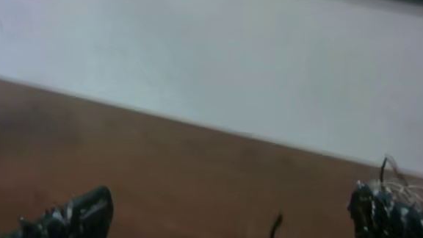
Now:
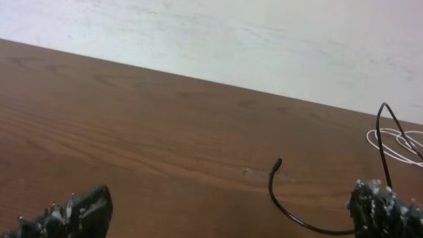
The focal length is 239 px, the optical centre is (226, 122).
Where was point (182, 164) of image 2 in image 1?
[183, 220]
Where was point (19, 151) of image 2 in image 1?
[25, 202]
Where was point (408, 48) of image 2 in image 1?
[404, 105]
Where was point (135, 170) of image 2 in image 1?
[136, 225]
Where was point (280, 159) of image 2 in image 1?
[280, 216]
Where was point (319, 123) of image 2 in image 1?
[321, 175]
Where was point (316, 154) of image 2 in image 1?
[318, 210]
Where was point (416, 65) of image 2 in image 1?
[413, 120]
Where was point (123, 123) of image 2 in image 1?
[127, 173]
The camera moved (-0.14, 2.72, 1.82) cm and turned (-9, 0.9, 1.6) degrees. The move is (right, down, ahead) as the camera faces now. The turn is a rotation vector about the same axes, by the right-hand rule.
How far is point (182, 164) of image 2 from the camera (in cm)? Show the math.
Match in image 1: (183, 220)
Lens distortion: small
Corrected for the turn = (183, 220) rotated by (9, -0.9, -1.6) degrees = (183, 180)
Shift in y = 180 - 164 = 16 px
Pixels from centre = 180 - 122 = 58 px
Depth = (focal length · move down - pixels from centre · move ahead) / shift = (239 · 2.72 - 58 · 1.82) / 16 = (650.08 - 105.56) / 16 = 544.52 / 16 = 34.0 cm
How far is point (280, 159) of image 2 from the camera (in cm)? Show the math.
Match in image 1: (280, 216)
Lens distortion: small
Corrected for the turn = (280, 216) rotated by (9, -0.9, -1.6) degrees = (276, 173)
Shift in y = 173 - 159 = 14 px
Pixels from centre = 173 - 122 = 51 px
Depth = (focal length · move down - pixels from centre · move ahead) / shift = (239 · 2.72 - 51 · 1.82) / 14 = (650.08 - 92.82) / 14 = 557.26 / 14 = 39.8 cm
